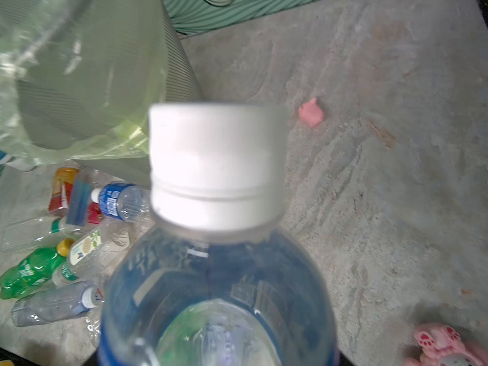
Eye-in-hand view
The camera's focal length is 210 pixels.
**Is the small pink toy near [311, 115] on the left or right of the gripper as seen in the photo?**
Right.

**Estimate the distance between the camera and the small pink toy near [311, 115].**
About 33.2 cm from the camera.

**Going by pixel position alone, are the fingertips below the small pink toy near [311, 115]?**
Yes.

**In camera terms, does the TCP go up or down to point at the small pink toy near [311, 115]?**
It has to go up to point at the small pink toy near [311, 115].

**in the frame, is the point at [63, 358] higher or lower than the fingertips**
In the frame, the point at [63, 358] appears lower than the fingertips.

